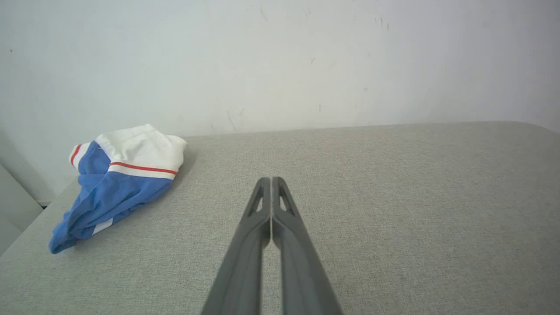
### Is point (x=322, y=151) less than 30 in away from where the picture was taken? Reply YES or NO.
YES

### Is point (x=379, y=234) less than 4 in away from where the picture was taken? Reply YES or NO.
NO

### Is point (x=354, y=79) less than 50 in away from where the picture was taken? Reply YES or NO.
YES

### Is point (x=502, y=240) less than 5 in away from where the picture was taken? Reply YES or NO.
NO

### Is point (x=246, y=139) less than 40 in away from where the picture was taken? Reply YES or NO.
YES

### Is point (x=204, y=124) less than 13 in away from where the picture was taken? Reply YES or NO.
NO

